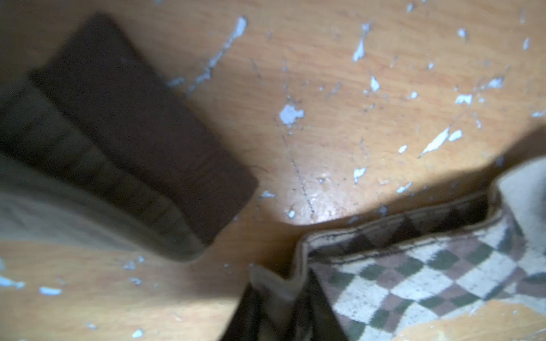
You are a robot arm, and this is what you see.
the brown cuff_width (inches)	1.1
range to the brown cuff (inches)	2.3
